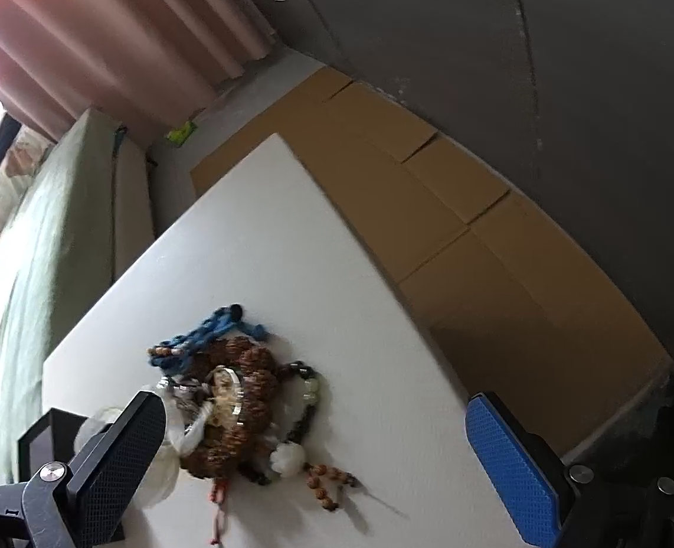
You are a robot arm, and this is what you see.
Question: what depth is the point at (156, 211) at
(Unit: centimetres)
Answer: ~129.0 centimetres

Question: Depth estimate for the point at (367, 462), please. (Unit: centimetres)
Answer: ~16.9 centimetres

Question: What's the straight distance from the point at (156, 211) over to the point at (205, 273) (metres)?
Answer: ~1.185 metres

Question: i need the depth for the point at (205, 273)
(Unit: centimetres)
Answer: ~29.3 centimetres

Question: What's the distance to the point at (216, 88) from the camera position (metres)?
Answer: ~1.434 metres

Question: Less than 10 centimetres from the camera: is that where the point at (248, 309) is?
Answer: no

